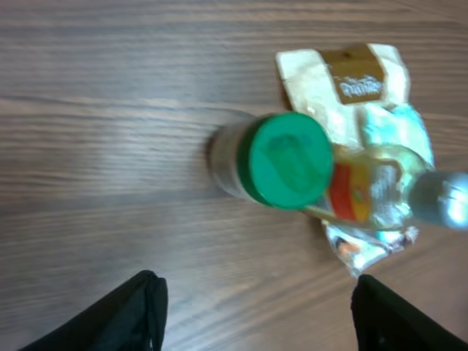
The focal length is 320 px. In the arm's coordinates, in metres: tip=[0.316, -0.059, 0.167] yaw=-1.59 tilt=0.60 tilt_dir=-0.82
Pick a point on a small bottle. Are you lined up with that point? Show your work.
Small bottle: at (387, 188)
Where the gripper would land, going straight down: (157, 207)
Error right in the image ~ 0.117 m
Error up in the image ~ 0.022 m
Image right, in the arm's axes = (cos(yaw), sin(yaw)) = (cos(-1.59), sin(-1.59)) = (-0.019, -1.000)
Image up, in the arm's axes = (-sin(yaw), cos(yaw)) = (1.000, -0.019)
Move = error right * image right + error up * image up = 0.117 * (-0.019, -1.000) + 0.022 * (1.000, -0.019) = (0.020, -0.117) m
Goal = tip + move = (0.316, -0.059) + (0.020, -0.117) = (0.336, -0.176) m
Distance to move = sqrt(0.020**2 + (-0.117)**2) = 0.119 m
Lined up (within 0.02 m)? 0.119 >= 0.02, so no
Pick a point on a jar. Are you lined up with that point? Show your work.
Jar: at (270, 162)
Where the gripper would land, going straight down: (157, 207)
Error right in the image ~ 0.058 m
Error up in the image ~ 0.037 m
Image right, in the arm's axes = (cos(yaw), sin(yaw)) = (cos(-1.59), sin(-1.59)) = (-0.019, -1.000)
Image up, in the arm's axes = (-sin(yaw), cos(yaw)) = (1.000, -0.019)
Move = error right * image right + error up * image up = 0.058 * (-0.019, -1.000) + 0.037 * (1.000, -0.019) = (0.036, -0.059) m
Goal = tip + move = (0.316, -0.059) + (0.036, -0.059) = (0.352, -0.118) m
Distance to move = sqrt(0.036**2 + (-0.059)**2) = 0.069 m
Lined up (within 0.02 m)? 0.069 >= 0.02, so no
